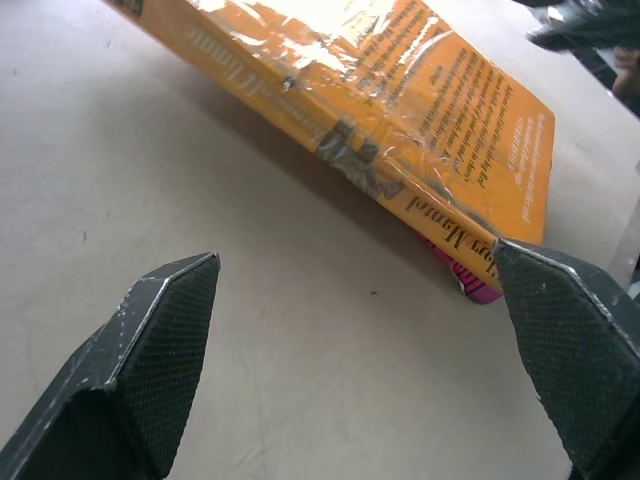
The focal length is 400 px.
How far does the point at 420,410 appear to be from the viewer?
0.489 ft

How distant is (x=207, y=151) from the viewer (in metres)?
0.166

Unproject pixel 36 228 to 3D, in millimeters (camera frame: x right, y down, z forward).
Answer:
(-88, -4, 121)

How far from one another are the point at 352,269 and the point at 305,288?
2.5cm

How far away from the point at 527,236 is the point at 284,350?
0.405ft

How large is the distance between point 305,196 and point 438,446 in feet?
0.372

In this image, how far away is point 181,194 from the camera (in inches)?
5.95

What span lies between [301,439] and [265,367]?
0.084 ft

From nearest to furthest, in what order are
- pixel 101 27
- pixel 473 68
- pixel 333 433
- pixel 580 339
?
pixel 580 339
pixel 333 433
pixel 101 27
pixel 473 68

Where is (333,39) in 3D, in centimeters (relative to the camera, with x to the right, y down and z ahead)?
(0.6, -9.3, 18.1)

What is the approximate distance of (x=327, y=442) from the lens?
5.09 inches

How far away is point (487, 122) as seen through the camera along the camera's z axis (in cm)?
21.2

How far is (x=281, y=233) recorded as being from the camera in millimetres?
163

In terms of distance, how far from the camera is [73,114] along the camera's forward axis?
147 mm

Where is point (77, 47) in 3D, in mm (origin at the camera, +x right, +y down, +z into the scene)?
(-101, -81, 163)

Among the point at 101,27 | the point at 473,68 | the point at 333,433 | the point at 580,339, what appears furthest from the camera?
the point at 473,68

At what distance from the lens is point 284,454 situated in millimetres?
122

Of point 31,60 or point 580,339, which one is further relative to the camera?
point 31,60

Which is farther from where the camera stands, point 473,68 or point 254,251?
point 473,68

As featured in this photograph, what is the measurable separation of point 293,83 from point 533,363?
0.127 meters

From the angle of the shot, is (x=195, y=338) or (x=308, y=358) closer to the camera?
(x=195, y=338)

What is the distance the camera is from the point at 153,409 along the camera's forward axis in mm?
65

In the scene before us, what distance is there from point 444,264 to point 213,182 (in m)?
0.117
